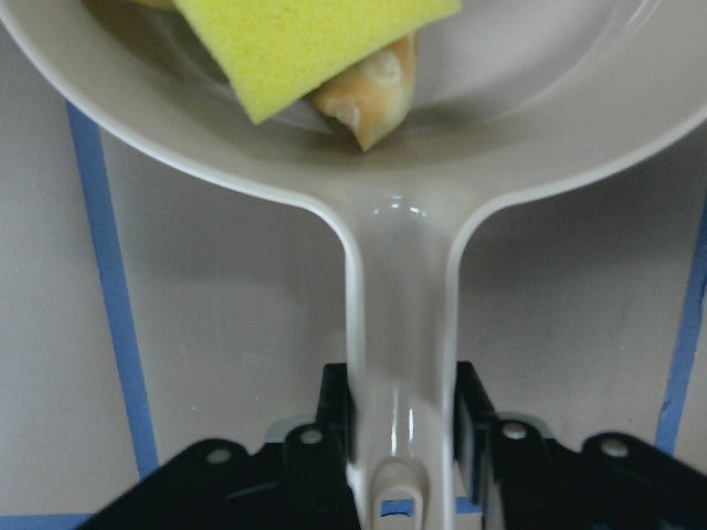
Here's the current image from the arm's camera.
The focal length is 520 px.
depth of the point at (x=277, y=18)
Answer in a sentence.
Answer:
The camera sees the point at (x=277, y=18) at a depth of 13.1 cm.
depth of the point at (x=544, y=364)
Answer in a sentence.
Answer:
The camera sees the point at (x=544, y=364) at a depth of 22.5 cm.
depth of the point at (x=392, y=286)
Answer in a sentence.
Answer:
The camera sees the point at (x=392, y=286) at a depth of 14.8 cm.
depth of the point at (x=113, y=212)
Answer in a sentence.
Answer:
The camera sees the point at (x=113, y=212) at a depth of 19.4 cm.
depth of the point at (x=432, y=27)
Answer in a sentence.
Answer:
The camera sees the point at (x=432, y=27) at a depth of 17.6 cm.
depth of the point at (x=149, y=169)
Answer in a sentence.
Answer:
The camera sees the point at (x=149, y=169) at a depth of 18.9 cm.
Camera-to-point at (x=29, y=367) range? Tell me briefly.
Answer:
The camera depth at the point at (x=29, y=367) is 21.3 cm.
